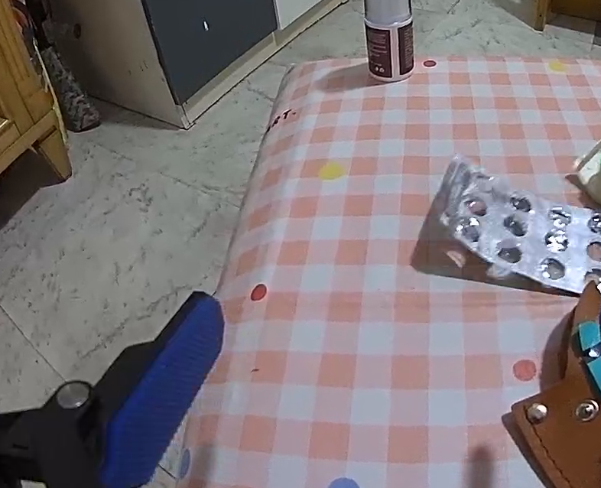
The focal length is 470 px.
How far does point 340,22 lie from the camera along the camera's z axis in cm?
130.1

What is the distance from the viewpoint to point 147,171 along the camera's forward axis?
994mm

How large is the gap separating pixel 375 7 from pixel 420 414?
0.24 meters

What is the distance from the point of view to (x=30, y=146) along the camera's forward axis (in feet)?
2.94

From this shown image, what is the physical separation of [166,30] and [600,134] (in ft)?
2.89

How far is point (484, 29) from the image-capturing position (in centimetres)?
114.8

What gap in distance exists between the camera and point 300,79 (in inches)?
13.63

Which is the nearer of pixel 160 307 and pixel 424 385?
pixel 424 385

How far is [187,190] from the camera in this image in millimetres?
934

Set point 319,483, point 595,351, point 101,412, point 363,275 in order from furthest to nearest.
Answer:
point 363,275
point 319,483
point 595,351
point 101,412

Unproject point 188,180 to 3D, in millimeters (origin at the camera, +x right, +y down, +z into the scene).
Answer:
(-234, -124, 950)

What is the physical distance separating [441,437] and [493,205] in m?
0.12

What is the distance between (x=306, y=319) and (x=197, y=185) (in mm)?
771

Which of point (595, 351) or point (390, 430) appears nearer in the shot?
point (595, 351)

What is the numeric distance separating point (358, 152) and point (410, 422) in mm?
158

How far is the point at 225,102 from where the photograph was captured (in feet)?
3.61

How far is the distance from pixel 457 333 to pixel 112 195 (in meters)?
0.92

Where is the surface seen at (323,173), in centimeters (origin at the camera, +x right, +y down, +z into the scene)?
(1.3, -4.0, 26.4)

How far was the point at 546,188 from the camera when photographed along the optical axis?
224 mm

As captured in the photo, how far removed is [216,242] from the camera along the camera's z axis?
836 mm

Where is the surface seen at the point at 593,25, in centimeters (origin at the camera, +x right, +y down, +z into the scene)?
(85.1, -63.7, 108.4)

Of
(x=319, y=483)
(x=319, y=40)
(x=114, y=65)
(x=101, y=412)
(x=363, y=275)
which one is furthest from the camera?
(x=319, y=40)

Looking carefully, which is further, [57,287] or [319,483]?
[57,287]
